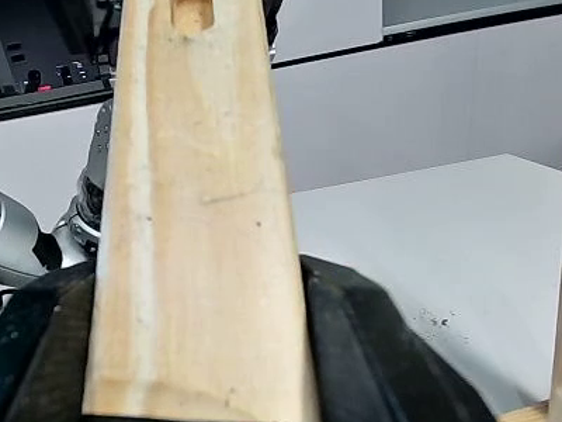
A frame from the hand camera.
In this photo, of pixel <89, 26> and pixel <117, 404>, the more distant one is pixel <89, 26>.
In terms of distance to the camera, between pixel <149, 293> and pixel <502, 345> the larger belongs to pixel <502, 345>.
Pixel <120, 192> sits 8.1 centimetres from the camera.
